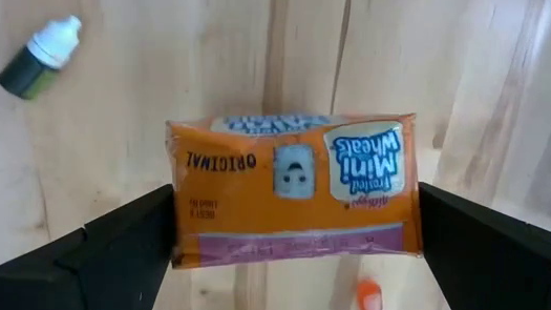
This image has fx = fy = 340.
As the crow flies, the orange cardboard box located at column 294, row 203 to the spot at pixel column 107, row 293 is 5 centimetres.
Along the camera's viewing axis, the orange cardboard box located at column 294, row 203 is 9 centimetres out.
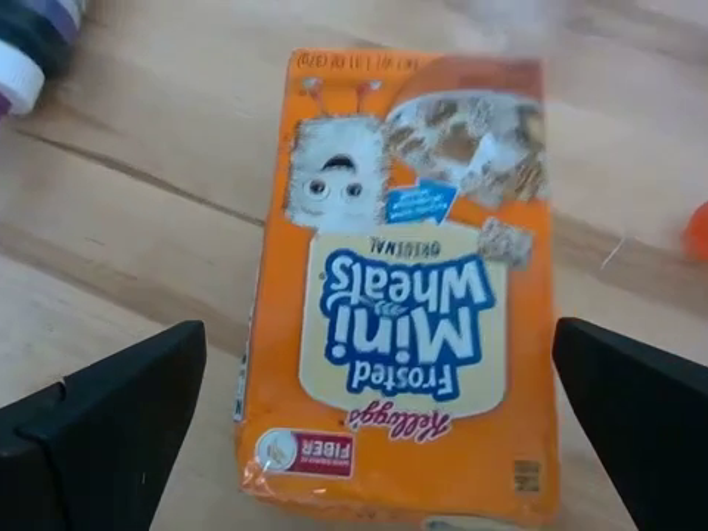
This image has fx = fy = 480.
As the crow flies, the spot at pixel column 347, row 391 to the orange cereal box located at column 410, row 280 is 3 centimetres.
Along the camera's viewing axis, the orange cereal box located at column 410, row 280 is 12 centimetres out.
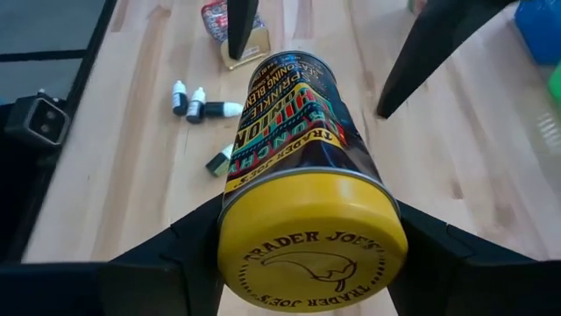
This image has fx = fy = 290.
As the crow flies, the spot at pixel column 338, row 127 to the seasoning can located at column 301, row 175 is 3 centimetres.
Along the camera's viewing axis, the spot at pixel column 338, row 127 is 9 centimetres out.
